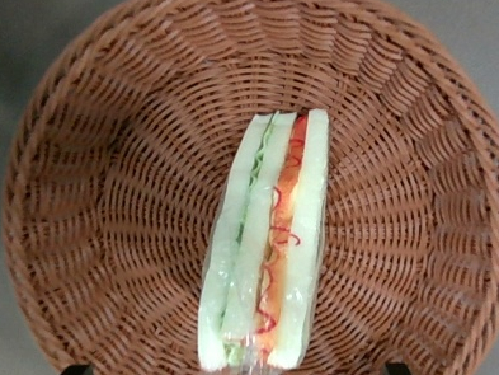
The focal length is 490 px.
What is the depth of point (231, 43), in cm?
28.9
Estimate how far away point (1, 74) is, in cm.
31.9
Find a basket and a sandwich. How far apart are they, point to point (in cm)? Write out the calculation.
Basket: pixel (425, 155), depth ≈ 29.9 cm
Sandwich: pixel (268, 244), depth ≈ 23.7 cm
Offset in the image plane ≈ 10.4 cm
Depth offset = 29.9 - 23.7 = 6.2 cm
Straight-line distance = sqrt(offset in the image plane^2 + depth offset^2) = sqrt(10.4^2 + 6.2^2) = 12.1 cm
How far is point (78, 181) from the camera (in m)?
0.304
